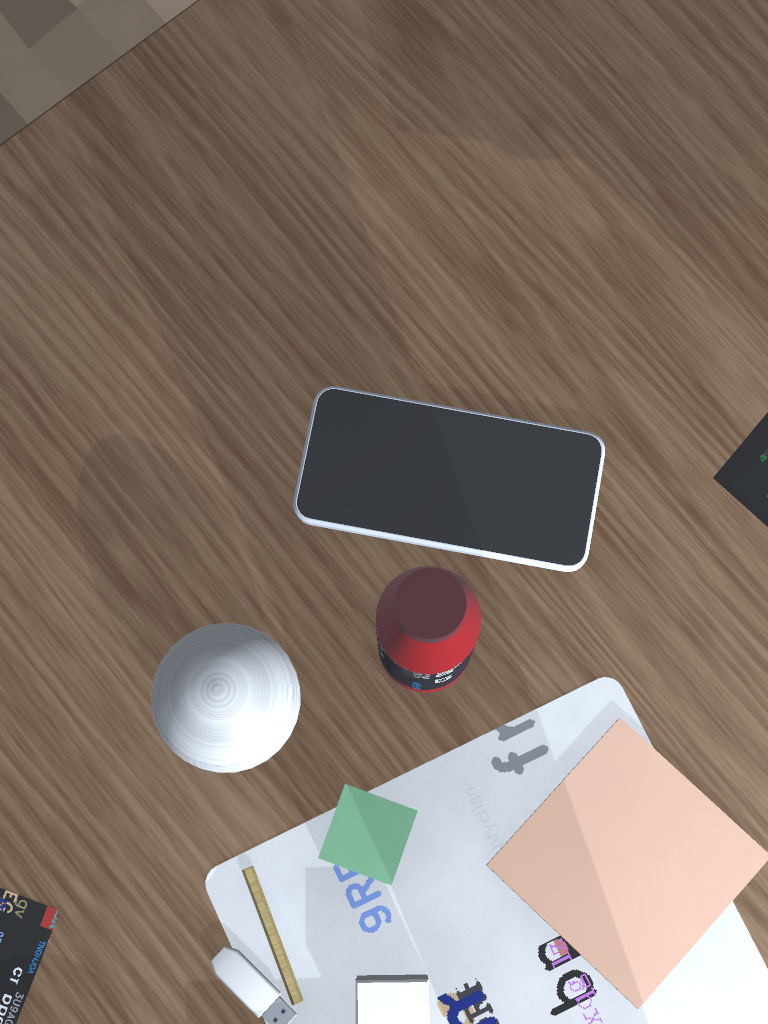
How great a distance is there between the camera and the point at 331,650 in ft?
2.592

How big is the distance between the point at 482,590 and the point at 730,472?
16.5 centimetres

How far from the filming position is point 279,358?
823 mm

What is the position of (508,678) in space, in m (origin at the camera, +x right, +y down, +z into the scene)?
(0.062, 0.083, 0.786)

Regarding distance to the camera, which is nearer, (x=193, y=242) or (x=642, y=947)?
(x=642, y=947)

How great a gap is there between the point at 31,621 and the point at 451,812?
231 millimetres

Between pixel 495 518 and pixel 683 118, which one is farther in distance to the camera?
pixel 683 118

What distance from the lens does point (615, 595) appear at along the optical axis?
79.5 centimetres

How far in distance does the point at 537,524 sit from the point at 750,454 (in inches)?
6.72

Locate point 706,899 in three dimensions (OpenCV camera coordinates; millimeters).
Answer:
(154, 186, 756)

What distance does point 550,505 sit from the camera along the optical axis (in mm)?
796

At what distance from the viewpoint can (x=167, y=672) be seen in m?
0.730

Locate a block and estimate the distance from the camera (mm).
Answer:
(368, 834), 734 mm

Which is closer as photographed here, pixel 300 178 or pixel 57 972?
pixel 57 972

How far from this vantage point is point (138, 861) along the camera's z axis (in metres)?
0.769

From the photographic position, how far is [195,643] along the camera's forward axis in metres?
0.732

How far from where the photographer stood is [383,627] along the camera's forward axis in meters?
0.689

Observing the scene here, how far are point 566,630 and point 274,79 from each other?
1.106 ft
